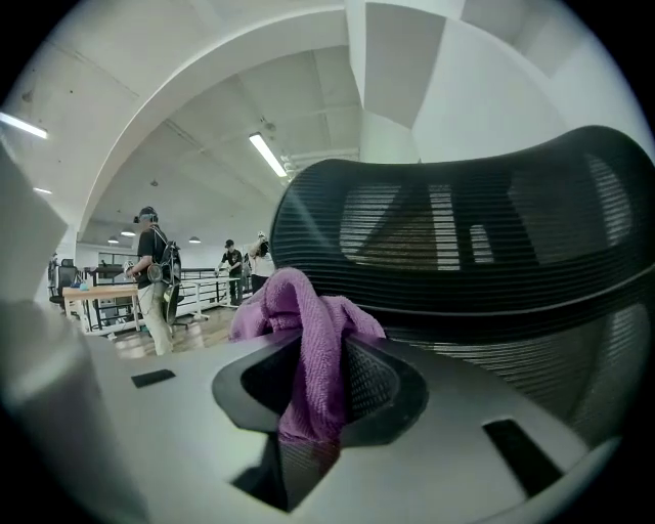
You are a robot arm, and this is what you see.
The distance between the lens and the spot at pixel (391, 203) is 10.8 cm.
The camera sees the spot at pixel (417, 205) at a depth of 10.3 cm.
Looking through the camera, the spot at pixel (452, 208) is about 9.4 cm away.
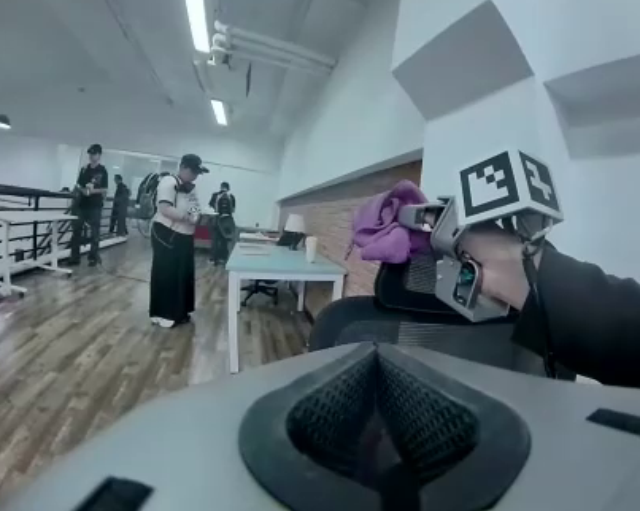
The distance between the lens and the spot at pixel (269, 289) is 327.0 cm.
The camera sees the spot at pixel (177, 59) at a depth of 272.7 cm.
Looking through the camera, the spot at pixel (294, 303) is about 315.1 cm away.
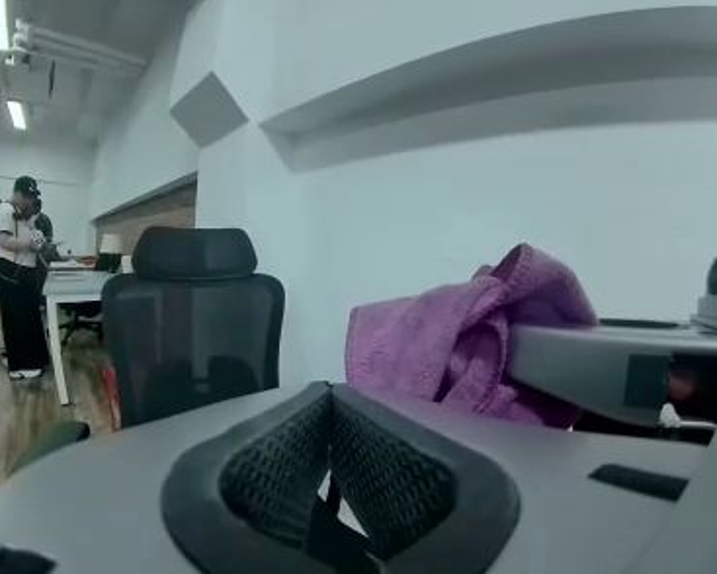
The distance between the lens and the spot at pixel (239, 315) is 85.9 cm.
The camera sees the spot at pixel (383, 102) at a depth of 73.0 cm.
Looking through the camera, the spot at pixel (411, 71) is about 57.7 cm away.
